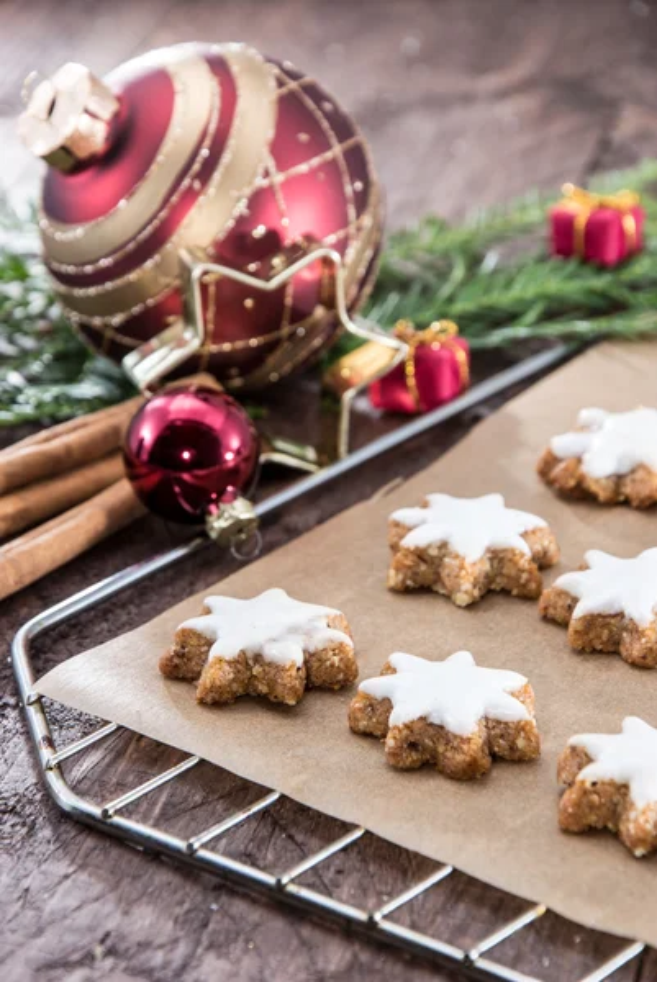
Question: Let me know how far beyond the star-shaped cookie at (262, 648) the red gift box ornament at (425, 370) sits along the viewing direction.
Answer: 0.114 meters

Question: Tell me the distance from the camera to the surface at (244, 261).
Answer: 0.554 meters

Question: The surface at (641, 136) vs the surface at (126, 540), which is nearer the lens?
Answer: the surface at (126, 540)

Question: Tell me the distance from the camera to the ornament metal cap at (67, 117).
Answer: 0.537 meters

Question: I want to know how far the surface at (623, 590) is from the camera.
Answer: 0.488 meters

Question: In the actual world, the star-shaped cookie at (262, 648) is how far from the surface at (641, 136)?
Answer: 0.364 meters

